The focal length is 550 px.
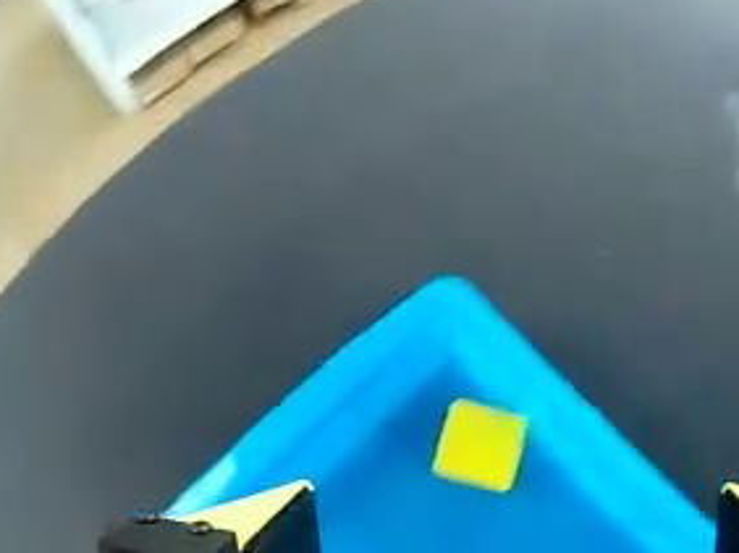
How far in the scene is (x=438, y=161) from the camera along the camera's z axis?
0.289 metres

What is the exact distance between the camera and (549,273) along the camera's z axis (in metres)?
0.253

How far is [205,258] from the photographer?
29.5 cm

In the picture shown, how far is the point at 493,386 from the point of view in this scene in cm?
22.8

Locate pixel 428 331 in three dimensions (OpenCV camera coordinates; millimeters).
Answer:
(20, 19, 191)

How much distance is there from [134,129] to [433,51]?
1314mm

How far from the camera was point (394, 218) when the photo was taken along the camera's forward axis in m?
0.281

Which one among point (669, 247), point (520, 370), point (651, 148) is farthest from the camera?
point (651, 148)

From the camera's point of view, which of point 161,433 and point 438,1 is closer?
point 161,433

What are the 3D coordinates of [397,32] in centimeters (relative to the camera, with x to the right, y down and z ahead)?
(1.1, -15.7, 33.4)

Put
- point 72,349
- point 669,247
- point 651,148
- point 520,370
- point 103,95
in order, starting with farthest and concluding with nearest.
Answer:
point 103,95
point 72,349
point 651,148
point 669,247
point 520,370

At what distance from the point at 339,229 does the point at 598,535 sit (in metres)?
0.193

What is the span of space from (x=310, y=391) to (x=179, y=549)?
4.41 inches

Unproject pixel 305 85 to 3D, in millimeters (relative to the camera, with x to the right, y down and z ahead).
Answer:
(-44, -117, 329)

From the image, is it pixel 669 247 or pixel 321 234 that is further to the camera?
pixel 321 234

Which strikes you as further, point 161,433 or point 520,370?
point 161,433

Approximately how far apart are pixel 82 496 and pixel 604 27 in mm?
420

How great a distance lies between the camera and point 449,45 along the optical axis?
32.1 centimetres

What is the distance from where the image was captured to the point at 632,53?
0.297 metres

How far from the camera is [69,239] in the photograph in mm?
324

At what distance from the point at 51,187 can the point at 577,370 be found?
158.8 cm

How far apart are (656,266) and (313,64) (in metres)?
0.240

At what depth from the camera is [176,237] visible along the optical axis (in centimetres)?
30.5
